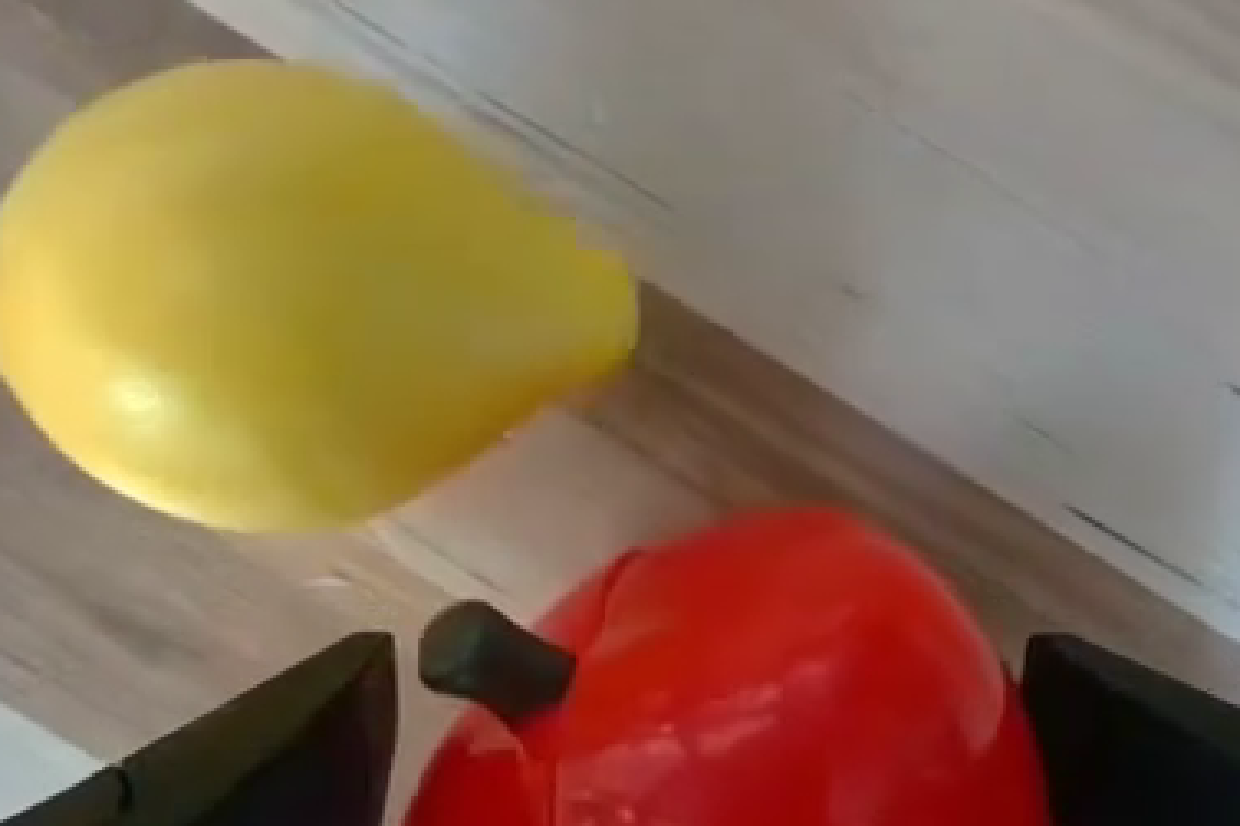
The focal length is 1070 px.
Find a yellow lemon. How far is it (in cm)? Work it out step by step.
Pixel: (274, 301)
Edges: (51, 139), (472, 454)
Size in the image = √((472 - 51)² + (454 - 139)²) = 526 px
Physical size ≈ 4.4 cm
Distance = focal length × physical size / size in the image = 1070 × 4.4 / 526 = 9.0 cm
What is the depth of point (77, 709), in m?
0.136
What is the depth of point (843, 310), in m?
0.120
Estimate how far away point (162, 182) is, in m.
0.084
